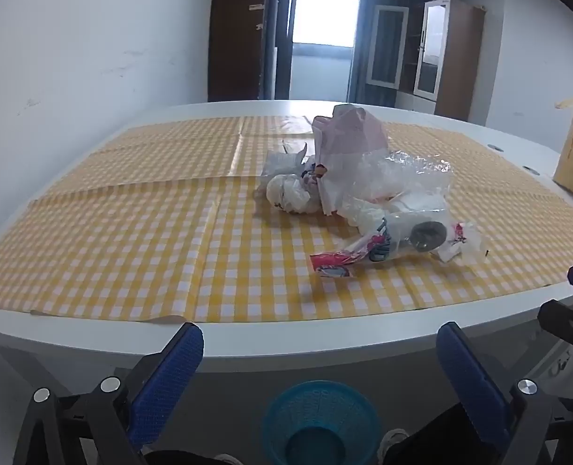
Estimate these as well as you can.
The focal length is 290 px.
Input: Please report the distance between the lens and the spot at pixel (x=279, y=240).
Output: Around 30.0 cm.
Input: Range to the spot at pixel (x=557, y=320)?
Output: It's 9.5 cm away.
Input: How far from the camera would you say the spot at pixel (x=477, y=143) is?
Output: It's roughly 80.8 cm from the lens.
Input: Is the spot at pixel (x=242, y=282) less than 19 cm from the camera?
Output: No
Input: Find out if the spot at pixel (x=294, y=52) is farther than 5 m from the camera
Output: No
